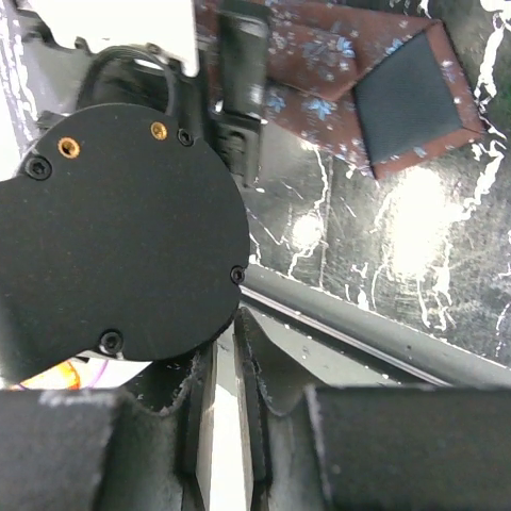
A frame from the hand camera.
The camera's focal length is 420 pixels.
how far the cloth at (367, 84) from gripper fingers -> ~15.7cm
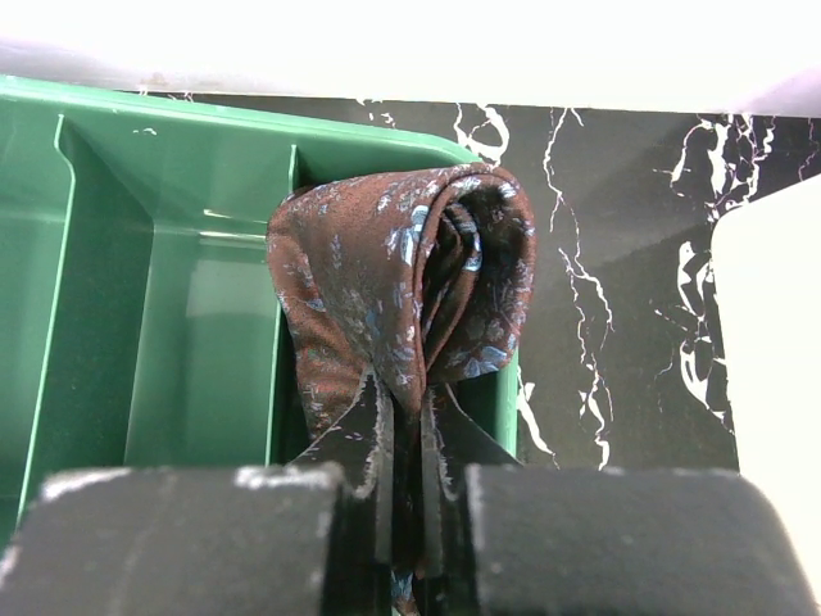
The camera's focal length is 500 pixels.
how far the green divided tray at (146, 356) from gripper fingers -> ~11.4cm
